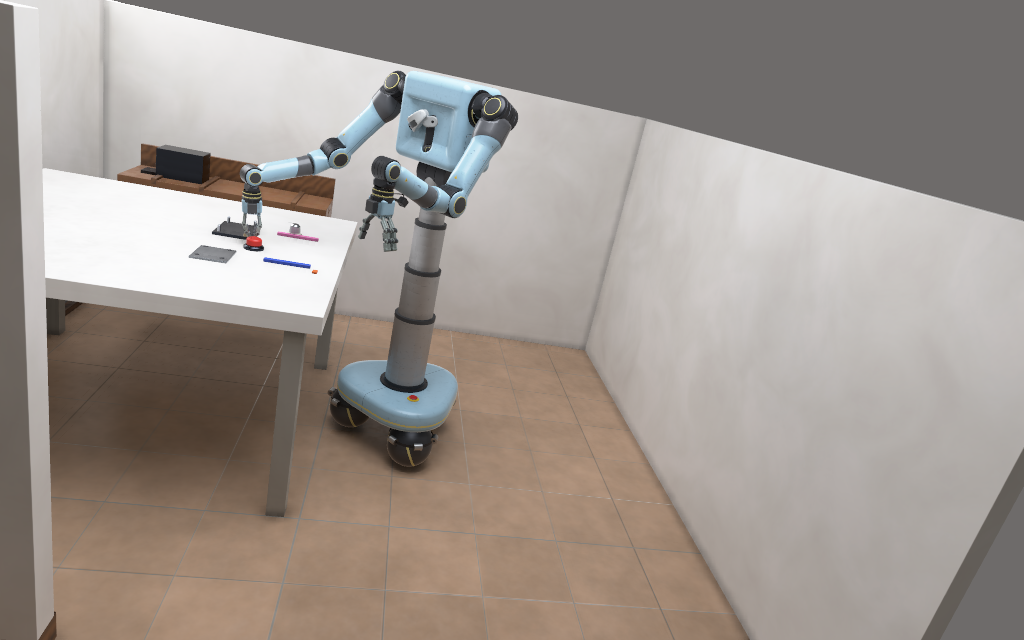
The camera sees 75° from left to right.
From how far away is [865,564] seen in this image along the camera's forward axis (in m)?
1.736

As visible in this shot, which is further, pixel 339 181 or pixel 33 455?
pixel 339 181

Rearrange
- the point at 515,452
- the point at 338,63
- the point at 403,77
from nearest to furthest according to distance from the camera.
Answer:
the point at 403,77, the point at 515,452, the point at 338,63

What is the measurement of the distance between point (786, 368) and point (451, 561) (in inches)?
49.81

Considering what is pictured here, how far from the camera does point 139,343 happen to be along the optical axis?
3157 millimetres

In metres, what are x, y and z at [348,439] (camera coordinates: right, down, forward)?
(-0.672, 0.491, 2.767)

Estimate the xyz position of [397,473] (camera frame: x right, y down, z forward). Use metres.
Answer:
(-0.445, 0.597, 2.616)

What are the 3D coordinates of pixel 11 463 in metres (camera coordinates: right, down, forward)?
(-1.037, 0.297, 1.394)

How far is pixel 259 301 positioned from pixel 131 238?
2.121 feet

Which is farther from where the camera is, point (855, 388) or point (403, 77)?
point (403, 77)

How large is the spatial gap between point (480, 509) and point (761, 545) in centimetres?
98.4

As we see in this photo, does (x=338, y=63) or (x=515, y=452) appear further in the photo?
(x=338, y=63)

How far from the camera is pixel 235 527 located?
2.155 m

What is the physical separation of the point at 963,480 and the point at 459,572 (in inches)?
56.39

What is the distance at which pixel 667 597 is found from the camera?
2273mm

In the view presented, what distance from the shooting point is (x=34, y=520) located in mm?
1456

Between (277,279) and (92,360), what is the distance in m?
1.313

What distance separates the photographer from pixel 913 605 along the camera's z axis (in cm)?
157.4

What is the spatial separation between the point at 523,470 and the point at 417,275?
36.93 inches

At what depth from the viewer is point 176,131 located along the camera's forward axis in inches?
138.57

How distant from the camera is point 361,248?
387.0cm

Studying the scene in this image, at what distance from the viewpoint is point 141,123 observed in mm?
3484

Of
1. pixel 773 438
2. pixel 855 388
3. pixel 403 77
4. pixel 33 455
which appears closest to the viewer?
pixel 33 455
